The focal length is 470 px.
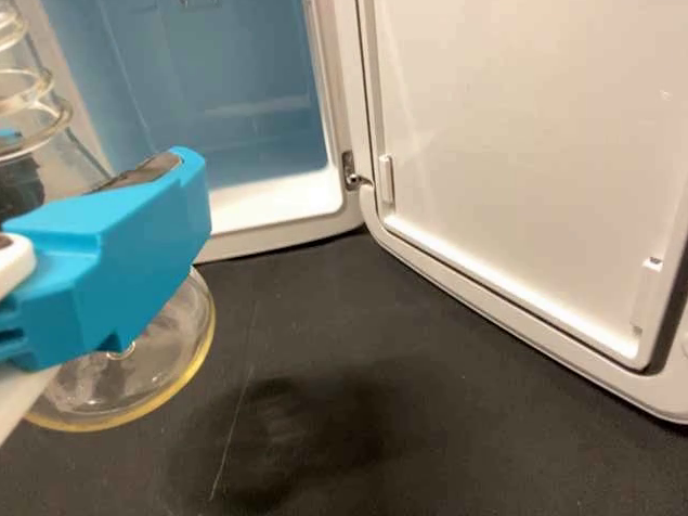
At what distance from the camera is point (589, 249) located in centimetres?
22.5

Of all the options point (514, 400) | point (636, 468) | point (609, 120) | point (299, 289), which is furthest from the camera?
point (299, 289)

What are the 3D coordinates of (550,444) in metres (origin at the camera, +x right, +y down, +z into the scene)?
(0.101, 0.092, 0.235)

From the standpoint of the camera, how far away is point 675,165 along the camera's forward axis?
0.178m

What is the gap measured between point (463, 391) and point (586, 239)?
10.6 cm

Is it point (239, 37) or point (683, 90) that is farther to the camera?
point (239, 37)

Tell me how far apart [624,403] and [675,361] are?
1.98 inches

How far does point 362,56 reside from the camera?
0.311 m

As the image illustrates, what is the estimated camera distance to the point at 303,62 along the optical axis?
1.752 feet

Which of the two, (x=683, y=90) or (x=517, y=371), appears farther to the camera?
(x=517, y=371)

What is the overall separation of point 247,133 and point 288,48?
108mm

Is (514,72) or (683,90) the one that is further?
(514,72)

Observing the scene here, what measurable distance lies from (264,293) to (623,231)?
249mm

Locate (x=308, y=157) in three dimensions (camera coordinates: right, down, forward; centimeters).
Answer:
(-3.8, -10.7, 50.4)

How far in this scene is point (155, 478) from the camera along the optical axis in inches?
9.89

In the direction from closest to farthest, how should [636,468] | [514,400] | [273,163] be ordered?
[636,468] < [514,400] < [273,163]

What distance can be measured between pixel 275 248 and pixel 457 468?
0.247 m

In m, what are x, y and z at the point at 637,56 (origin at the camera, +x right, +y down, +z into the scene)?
(0.106, -0.073, 0.174)

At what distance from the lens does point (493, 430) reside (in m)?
0.246

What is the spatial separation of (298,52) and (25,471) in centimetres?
45.5

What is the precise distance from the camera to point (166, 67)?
1.689ft

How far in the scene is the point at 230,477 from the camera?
24.6cm

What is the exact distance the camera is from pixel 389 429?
255 mm
